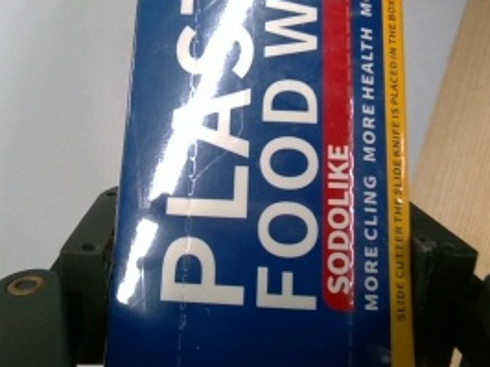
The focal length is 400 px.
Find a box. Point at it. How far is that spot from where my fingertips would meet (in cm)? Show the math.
Where the fingertips would meet: pixel (242, 213), depth ≈ 11.2 cm
Box: pixel (262, 319), depth ≈ 6.7 cm
Ahead = object depth - fingertip depth = 6.7 - 11.2 = -4.5 cm
Right of the fingertips ≈ -0.1 cm
Down from the fingertips ≈ 1.7 cm
Total distance = √(ahead² + right² + down²) = √((-4.5)² + (-0.1)² + 1.7²) = 4.8 cm
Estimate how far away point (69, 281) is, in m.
0.07
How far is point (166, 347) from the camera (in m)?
0.07
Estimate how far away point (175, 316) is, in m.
0.07
